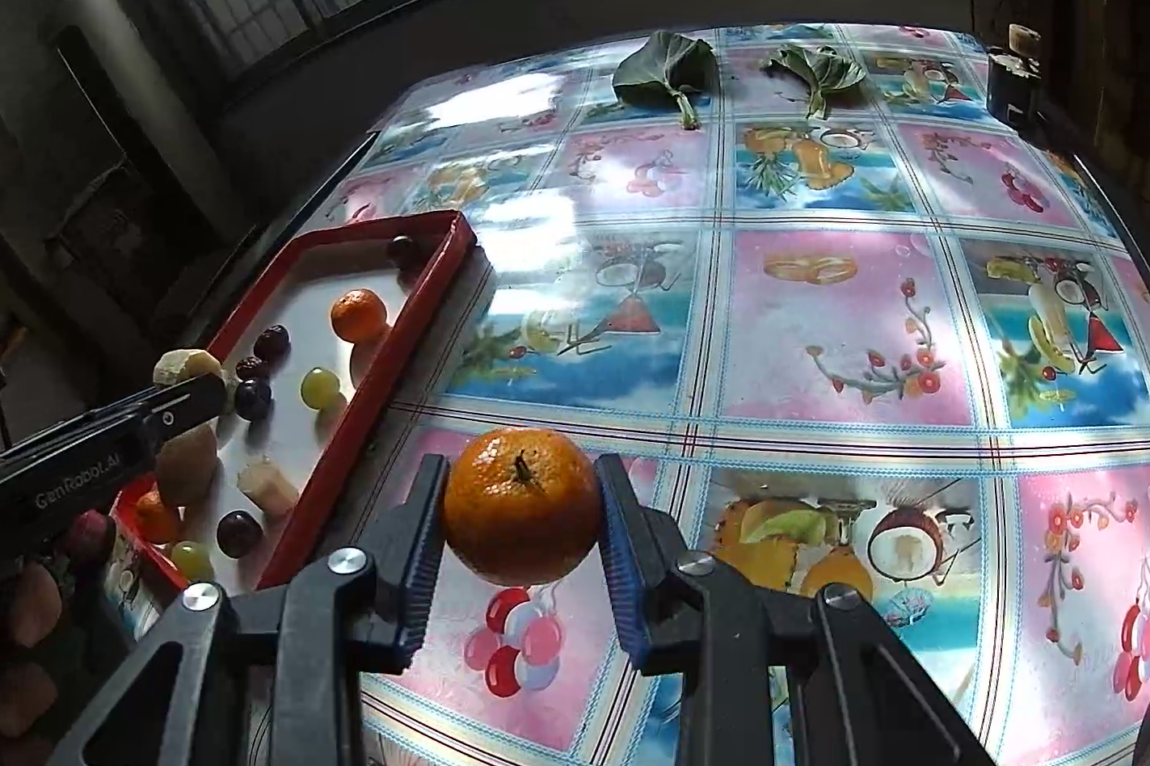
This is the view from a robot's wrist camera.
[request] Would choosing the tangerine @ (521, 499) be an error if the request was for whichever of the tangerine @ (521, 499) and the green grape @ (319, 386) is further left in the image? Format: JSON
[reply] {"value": "yes"}
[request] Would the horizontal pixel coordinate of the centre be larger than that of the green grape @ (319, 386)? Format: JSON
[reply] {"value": "yes"}
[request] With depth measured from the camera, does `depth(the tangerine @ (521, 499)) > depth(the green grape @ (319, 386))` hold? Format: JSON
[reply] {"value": "no"}
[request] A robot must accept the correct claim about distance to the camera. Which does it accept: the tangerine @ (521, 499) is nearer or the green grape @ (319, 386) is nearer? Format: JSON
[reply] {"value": "the tangerine is nearer"}
